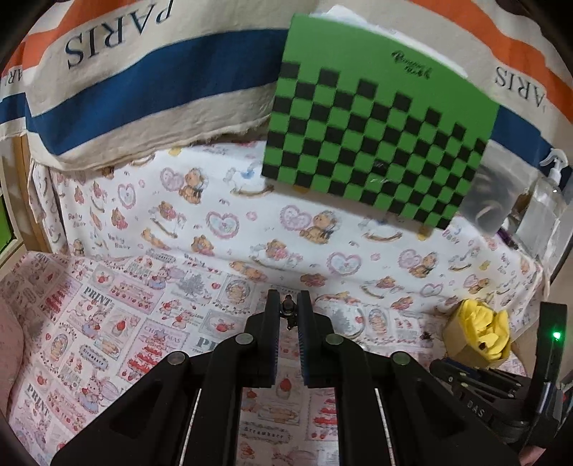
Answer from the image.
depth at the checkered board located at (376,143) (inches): 5.4
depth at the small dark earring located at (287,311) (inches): 5.2
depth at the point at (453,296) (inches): 9.5
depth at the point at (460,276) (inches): 8.7
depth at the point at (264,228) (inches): 8.5
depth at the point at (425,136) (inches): 4.9
